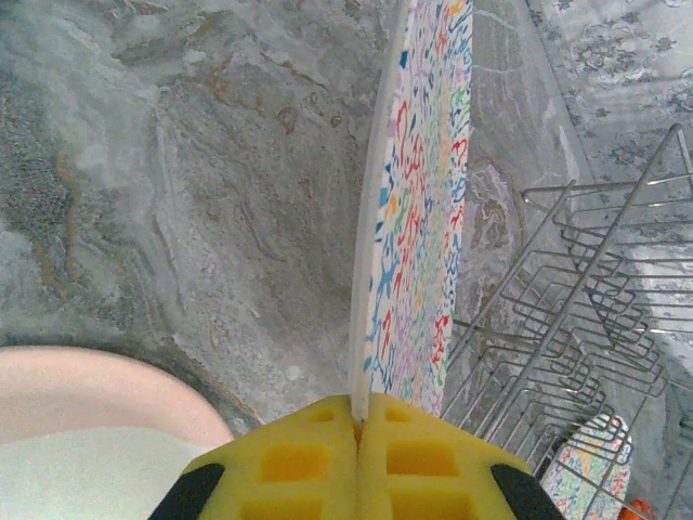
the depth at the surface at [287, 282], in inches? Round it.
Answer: It's about 11 in away.
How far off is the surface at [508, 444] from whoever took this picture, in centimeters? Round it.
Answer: Maybe 46 cm.
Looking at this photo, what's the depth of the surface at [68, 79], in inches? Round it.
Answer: Depth: 8 in.
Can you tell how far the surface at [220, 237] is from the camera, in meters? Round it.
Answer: 0.25 m.
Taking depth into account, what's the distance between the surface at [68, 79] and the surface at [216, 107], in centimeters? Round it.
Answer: I'd say 7 cm.
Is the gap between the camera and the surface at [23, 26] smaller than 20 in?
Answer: yes
